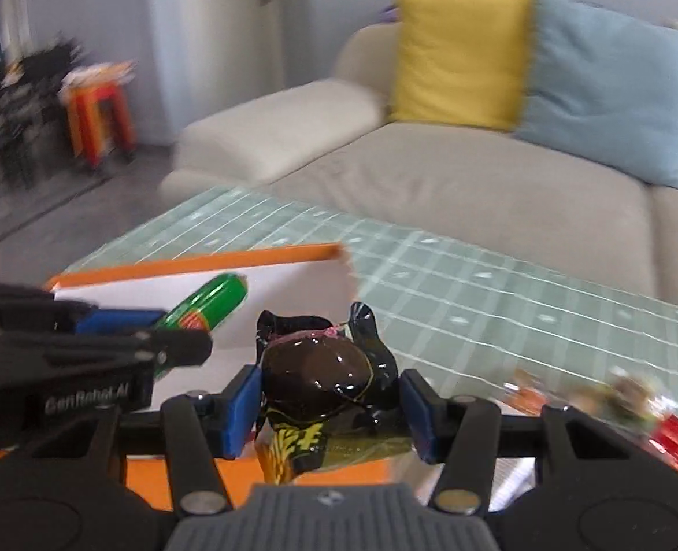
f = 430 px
Operator: Depth to the sausage at column 208, row 302, please.
A. 228 millimeters B. 341 millimeters
Robot: A.
Operator: which is nearer, the dark brown snack packet at column 318, row 386 or the box at column 200, row 259
A. the dark brown snack packet B. the box
Robot: A.
Operator: point column 111, row 232 further than 3000 millimeters from cam
A. No B. Yes
Robot: A.
Operator: Which object lies further away from the lens, point column 212, row 207 or point column 202, row 158?
A. point column 202, row 158 B. point column 212, row 207
Robot: A.
Operator: how far apart the box at column 200, row 259 and point column 202, row 158
A. 216 millimeters B. 634 millimeters C. 443 millimeters D. 309 millimeters
Robot: B.
Operator: In this photo, does point column 84, row 422 lie less than 100 millimeters from the point the shot was taken from?
A. No B. Yes
Robot: B.
Operator: How far is point column 111, row 344 from me, looking through this camera?
A. 280 millimeters B. 130 millimeters
Robot: B.
Operator: The sausage at column 208, row 302 and the dark brown snack packet at column 318, row 386: distance?
A. 72 millimeters B. 117 millimeters
Robot: B.
